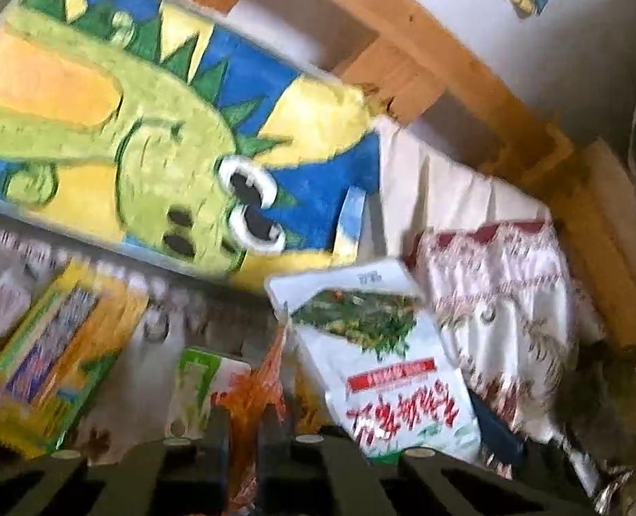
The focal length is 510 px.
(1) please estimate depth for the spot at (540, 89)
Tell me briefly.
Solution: The spot at (540, 89) appears at a camera distance of 68 centimetres.
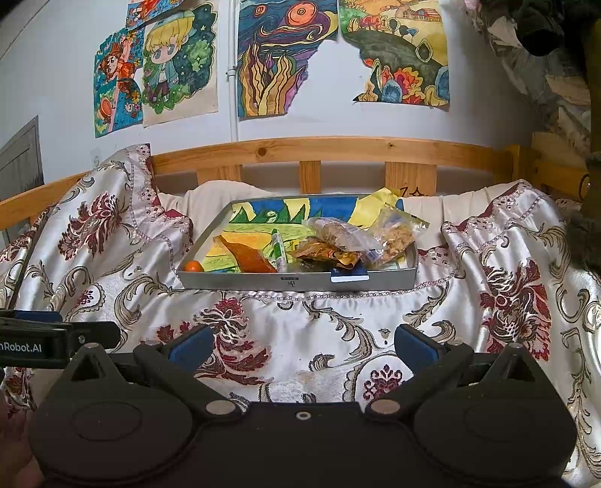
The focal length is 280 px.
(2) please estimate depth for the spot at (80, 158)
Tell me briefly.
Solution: The spot at (80, 158) appears at a camera distance of 75 centimetres.
